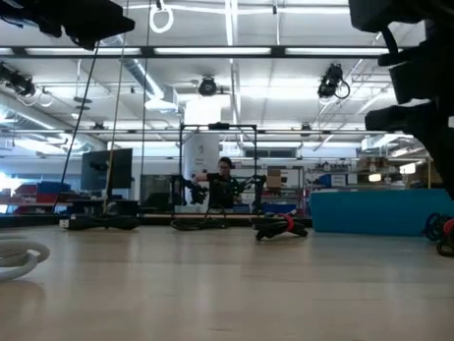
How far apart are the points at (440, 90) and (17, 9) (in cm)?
38.0
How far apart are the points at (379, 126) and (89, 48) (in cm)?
39.4
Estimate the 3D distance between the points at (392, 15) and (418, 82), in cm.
6.1
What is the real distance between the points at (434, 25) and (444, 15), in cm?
1.1
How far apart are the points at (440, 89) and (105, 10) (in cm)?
33.6
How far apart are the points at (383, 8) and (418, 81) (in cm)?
6.3
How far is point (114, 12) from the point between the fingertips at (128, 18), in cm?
2.7
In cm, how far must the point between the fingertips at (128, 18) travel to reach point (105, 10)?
3.2
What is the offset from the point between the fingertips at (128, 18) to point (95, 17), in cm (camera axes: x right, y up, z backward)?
-2.5, -1.3, 2.9
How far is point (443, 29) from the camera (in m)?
0.274
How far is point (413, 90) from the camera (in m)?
0.248
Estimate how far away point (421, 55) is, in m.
0.288
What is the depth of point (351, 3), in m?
0.273
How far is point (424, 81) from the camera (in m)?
0.240
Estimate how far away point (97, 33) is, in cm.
40.2
